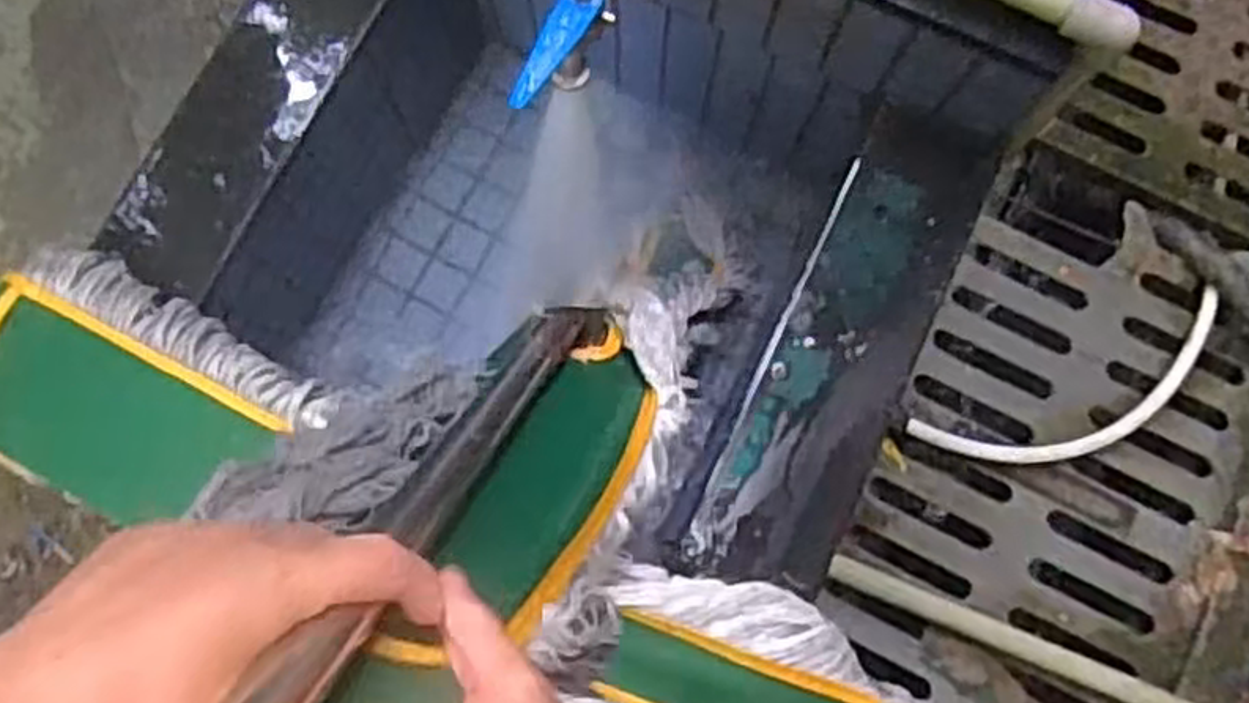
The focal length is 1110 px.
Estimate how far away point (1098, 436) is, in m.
1.153
